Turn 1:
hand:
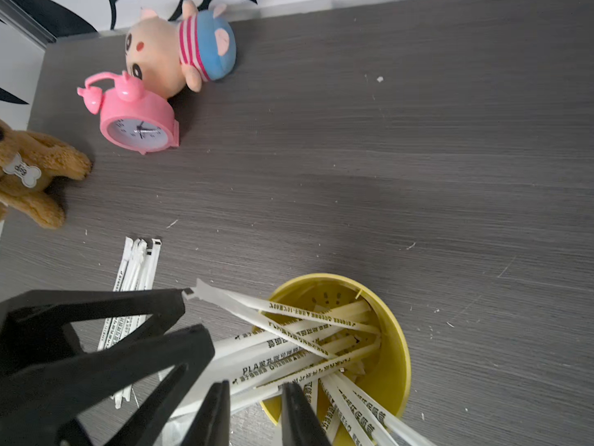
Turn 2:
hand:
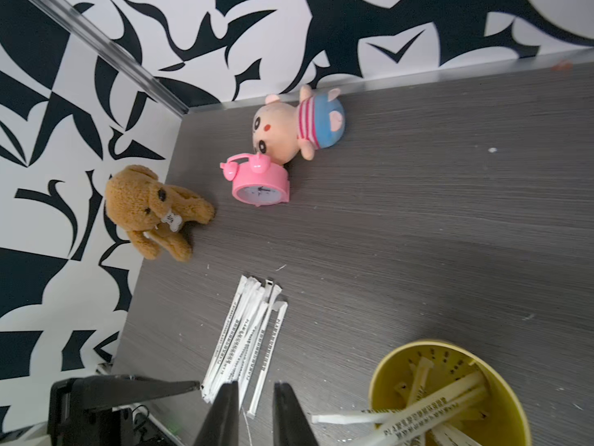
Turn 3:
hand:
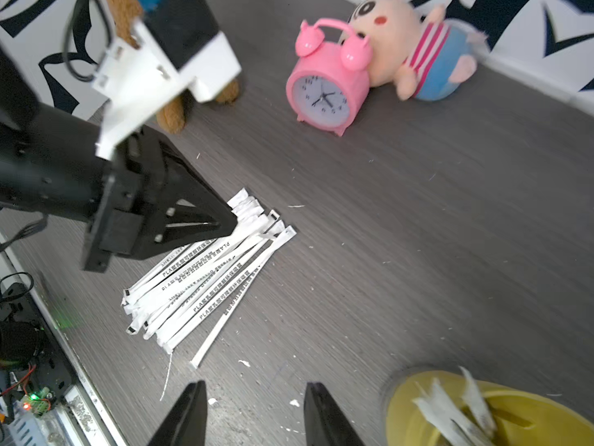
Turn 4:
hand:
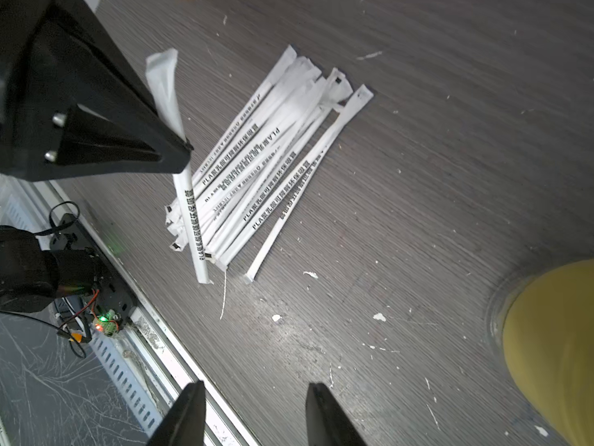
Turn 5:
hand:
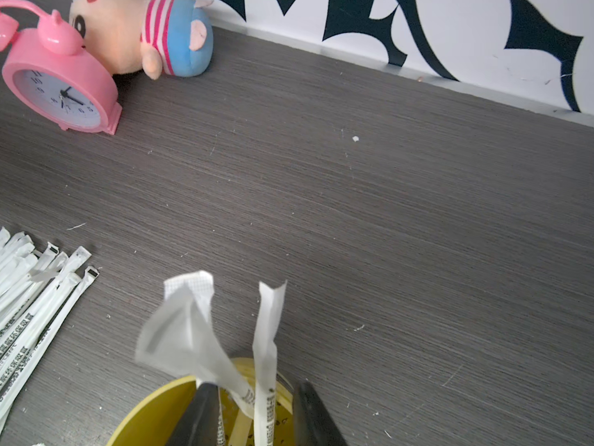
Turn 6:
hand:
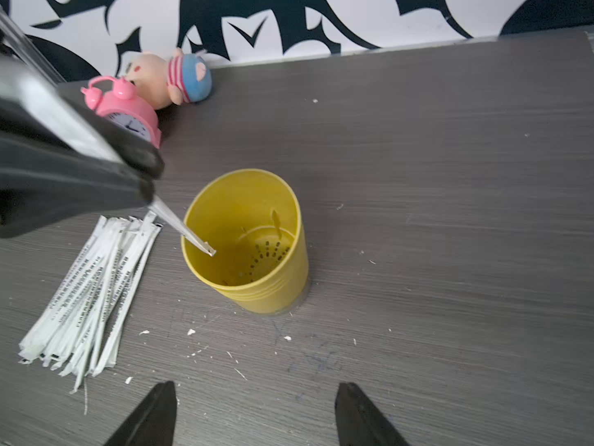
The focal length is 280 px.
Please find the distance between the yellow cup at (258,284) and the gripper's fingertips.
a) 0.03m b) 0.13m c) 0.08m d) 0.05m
b
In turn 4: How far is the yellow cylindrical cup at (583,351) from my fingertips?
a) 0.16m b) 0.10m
a
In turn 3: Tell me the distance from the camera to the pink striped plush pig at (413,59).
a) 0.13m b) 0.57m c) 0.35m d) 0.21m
c
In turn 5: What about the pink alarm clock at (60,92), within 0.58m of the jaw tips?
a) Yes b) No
a
